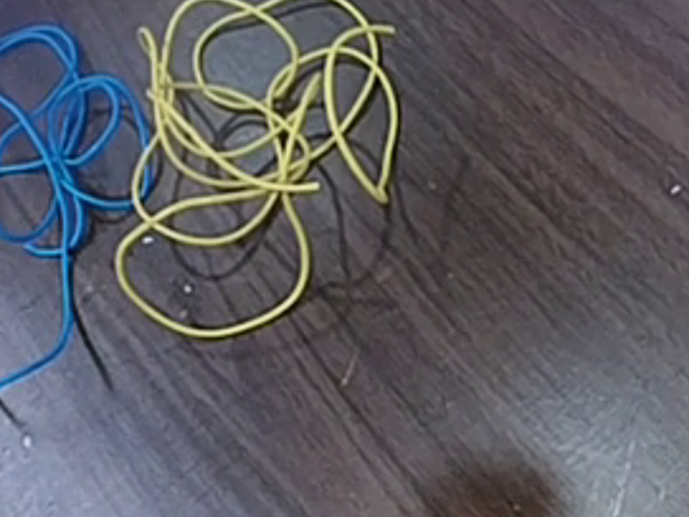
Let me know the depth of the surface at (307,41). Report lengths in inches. Roughly 11.0 in from the viewpoint.
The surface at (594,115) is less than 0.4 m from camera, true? Yep
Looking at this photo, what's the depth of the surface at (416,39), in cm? 27.1 cm, roughly.
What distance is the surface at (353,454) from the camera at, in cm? Approximately 23.6 cm.
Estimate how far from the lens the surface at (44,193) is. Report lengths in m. I'd say 0.285 m.
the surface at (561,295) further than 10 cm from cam Yep
